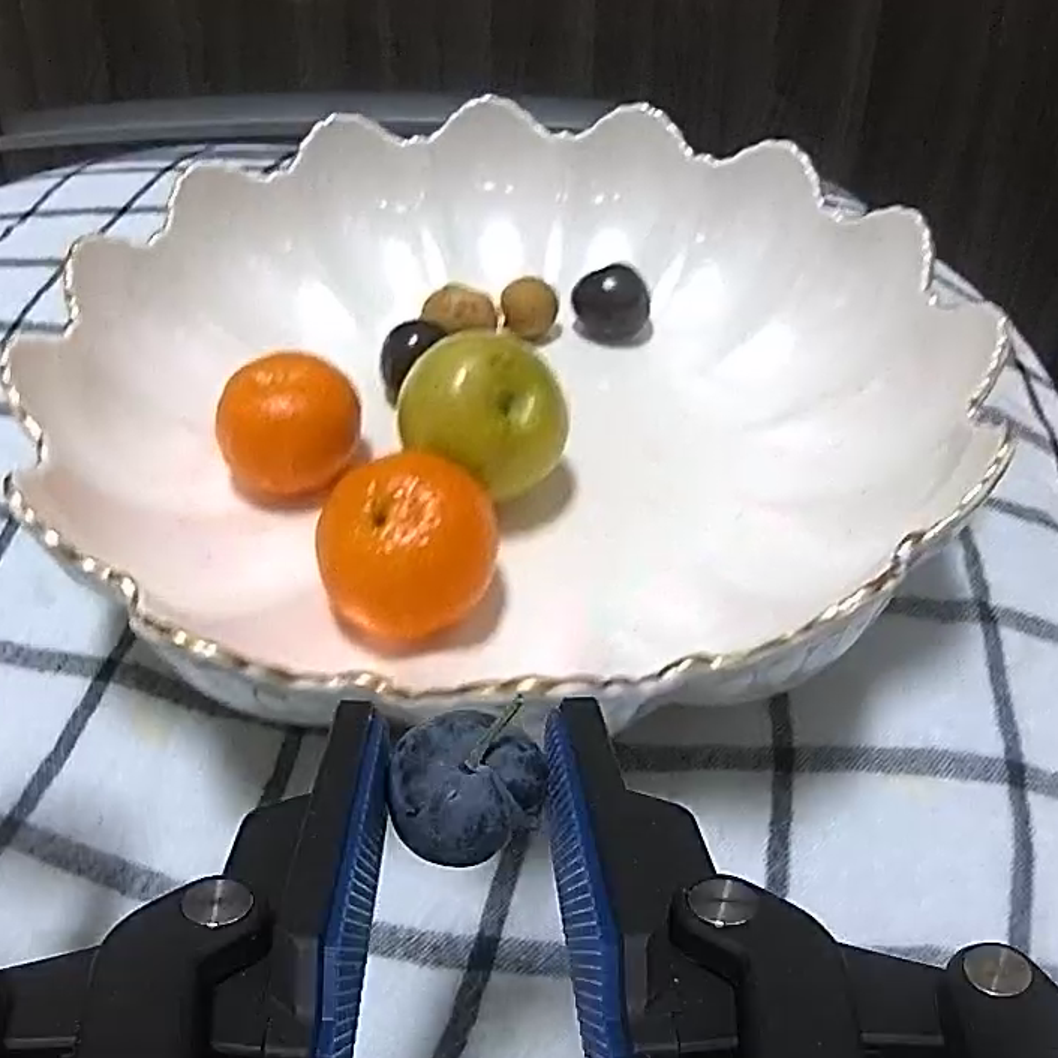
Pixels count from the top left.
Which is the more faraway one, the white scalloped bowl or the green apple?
The more distant is the white scalloped bowl.
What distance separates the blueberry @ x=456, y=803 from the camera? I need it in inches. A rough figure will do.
Approximately 4 inches.
